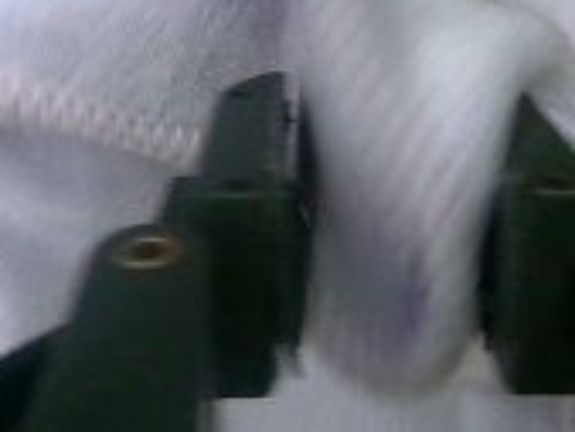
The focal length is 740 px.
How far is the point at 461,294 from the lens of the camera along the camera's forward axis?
88mm

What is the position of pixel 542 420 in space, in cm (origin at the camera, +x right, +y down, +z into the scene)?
(5.2, 4.1, 15.2)

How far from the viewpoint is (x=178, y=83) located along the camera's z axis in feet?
0.417

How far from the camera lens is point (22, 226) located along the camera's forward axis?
0.560ft

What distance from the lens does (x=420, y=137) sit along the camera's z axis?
0.088m

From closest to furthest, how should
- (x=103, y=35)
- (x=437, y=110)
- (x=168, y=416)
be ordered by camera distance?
(x=168, y=416) → (x=437, y=110) → (x=103, y=35)

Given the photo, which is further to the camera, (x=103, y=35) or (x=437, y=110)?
(x=103, y=35)

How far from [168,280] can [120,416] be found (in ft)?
0.053

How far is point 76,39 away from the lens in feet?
0.420

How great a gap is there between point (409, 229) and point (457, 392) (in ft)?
0.267

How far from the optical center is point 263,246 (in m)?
0.080

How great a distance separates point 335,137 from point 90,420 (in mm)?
49

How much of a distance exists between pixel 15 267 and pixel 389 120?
0.112m

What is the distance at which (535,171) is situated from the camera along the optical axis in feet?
0.266

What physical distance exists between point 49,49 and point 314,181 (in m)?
0.058

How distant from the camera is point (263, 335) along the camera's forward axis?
0.268 ft

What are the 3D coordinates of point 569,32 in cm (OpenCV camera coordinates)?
(6.9, -4.5, 17.5)

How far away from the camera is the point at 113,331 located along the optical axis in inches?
2.58

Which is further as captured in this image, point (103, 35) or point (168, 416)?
point (103, 35)

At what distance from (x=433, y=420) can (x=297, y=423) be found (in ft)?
0.094

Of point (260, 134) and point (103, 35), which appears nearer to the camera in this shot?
point (260, 134)

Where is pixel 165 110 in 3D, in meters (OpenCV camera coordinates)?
(-0.021, -0.018, 0.125)

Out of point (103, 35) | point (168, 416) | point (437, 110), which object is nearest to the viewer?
point (168, 416)
